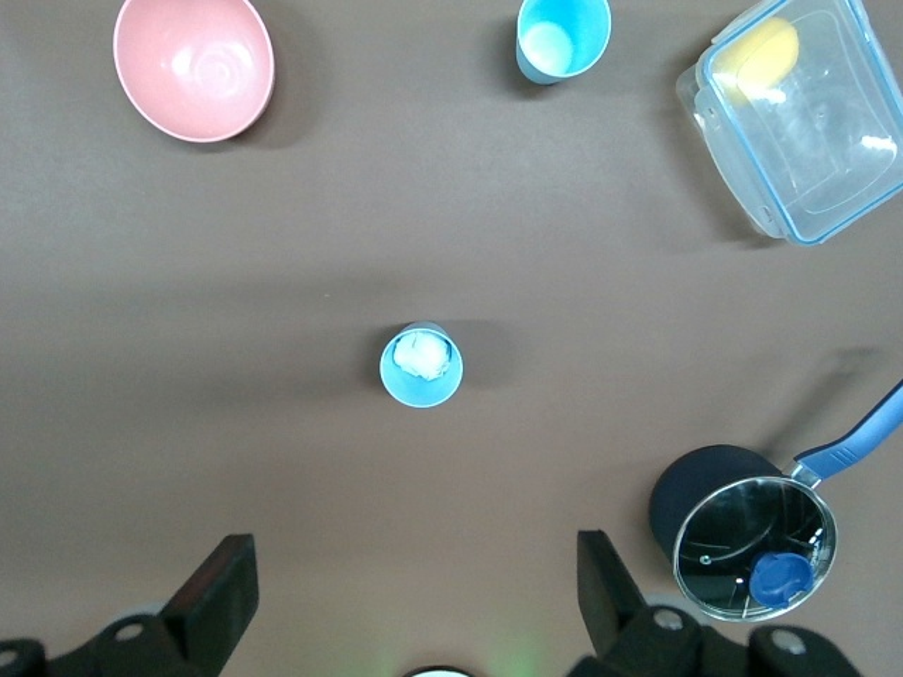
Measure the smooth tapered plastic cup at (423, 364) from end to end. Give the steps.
True span ≈ 8.3 cm
Edges: (392, 396), (450, 338)
Span in pixels = √((450 − 392)² + (396 − 338)²) = 82 px
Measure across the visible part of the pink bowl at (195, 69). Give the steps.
True span ≈ 13.2 cm
Edges: (117, 71), (273, 71)
Span in pixels = 273 − 117 = 156 px
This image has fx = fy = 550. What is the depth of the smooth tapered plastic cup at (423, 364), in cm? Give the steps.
Distance = focal length × true span / span in pixels = 550 × 8.3 / 82 = 55.7 cm
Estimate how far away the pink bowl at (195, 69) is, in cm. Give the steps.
Distance = focal length × true span / span in pixels = 550 × 13.2 / 156 = 46.5 cm
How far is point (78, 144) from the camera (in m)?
0.532
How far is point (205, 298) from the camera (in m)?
0.571
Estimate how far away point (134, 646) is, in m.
0.099
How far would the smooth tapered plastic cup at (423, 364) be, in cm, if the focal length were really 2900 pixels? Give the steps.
Distance = focal length × true span / span in pixels = 2900 × 8.3 / 82 = 293.5 cm
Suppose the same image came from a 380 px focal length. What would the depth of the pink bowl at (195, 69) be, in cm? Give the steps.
Distance = focal length × true span / span in pixels = 380 × 13.2 / 156 = 32.2 cm
